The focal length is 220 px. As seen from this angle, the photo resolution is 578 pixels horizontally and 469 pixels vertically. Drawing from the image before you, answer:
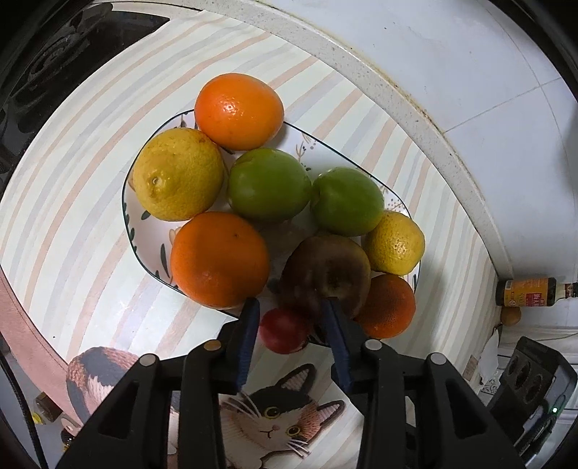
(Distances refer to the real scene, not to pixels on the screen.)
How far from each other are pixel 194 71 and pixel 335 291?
26.2 cm

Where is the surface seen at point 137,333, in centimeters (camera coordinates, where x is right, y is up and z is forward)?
(-12.7, -7.3, 14.0)

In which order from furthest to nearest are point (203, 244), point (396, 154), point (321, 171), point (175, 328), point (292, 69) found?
point (396, 154)
point (292, 69)
point (321, 171)
point (175, 328)
point (203, 244)

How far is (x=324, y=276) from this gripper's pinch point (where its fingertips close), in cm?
2.6

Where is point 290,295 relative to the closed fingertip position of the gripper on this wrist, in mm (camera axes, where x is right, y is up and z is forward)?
(0, 3, 8)

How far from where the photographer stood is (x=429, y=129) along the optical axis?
235 millimetres

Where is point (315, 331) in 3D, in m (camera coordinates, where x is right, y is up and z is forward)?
(0.019, -0.066, 0.161)

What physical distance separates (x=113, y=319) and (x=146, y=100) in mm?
213

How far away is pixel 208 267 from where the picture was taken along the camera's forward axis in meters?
0.11

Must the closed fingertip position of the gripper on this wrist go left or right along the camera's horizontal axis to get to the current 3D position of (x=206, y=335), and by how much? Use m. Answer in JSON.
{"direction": "left", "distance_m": 0.068}

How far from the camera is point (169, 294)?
0.507 ft

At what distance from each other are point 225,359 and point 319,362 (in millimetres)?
148

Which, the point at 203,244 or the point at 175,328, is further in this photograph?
the point at 175,328

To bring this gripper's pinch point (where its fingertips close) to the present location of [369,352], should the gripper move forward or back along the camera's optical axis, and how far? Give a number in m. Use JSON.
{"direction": "back", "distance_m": 0.059}

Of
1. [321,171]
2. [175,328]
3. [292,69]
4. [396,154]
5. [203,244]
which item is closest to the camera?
[203,244]

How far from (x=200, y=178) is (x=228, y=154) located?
6.7 centimetres

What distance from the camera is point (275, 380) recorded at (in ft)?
0.57

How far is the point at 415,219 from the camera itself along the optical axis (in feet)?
0.82

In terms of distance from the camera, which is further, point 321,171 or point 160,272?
point 321,171

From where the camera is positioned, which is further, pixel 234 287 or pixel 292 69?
pixel 292 69

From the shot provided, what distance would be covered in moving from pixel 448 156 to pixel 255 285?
1.058 feet

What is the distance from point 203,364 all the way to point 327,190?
132mm

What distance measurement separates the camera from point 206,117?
0.12 metres

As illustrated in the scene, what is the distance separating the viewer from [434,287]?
10.01 inches

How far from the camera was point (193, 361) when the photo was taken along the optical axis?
0.06 metres

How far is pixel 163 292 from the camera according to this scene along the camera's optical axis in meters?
0.15

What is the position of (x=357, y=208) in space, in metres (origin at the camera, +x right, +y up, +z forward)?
(0.048, 0.026, 0.153)
